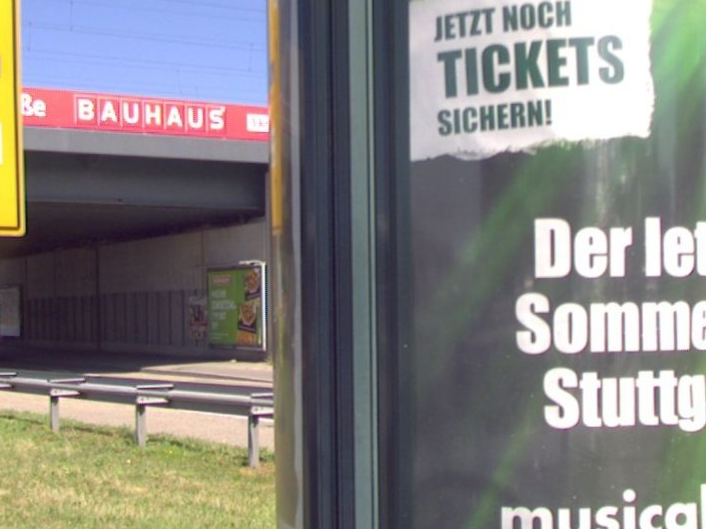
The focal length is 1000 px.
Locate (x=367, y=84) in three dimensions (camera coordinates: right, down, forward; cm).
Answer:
(3, -40, 232)

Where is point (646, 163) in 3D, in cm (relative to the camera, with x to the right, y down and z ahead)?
(63, -21, 218)

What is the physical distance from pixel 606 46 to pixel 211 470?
25.9ft

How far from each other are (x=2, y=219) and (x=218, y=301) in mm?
23668

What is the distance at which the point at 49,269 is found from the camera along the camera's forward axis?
48.3m

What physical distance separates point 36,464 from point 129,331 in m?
31.3

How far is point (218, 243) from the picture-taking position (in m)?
34.5

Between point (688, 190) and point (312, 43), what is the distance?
97 centimetres

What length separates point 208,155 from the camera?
30.0 m

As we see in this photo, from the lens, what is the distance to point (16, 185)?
10880 mm

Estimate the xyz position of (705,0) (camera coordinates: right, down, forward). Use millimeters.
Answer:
(768, -559, 2225)

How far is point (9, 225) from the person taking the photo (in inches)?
422

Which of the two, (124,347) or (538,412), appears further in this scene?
(124,347)

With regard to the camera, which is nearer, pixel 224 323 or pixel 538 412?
pixel 538 412

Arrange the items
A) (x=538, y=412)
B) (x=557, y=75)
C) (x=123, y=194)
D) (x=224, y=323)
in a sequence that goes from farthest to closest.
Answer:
(x=224, y=323)
(x=123, y=194)
(x=538, y=412)
(x=557, y=75)

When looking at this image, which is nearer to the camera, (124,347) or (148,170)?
(148,170)

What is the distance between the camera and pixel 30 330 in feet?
166

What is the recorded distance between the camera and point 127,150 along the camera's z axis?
28.9 meters

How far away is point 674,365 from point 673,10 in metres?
0.74

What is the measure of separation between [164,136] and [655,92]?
28129 mm

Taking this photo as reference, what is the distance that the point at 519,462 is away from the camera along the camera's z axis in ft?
36.5

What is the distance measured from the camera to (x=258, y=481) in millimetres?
8794

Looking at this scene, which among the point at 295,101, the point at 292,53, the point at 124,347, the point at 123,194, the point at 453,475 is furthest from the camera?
the point at 124,347
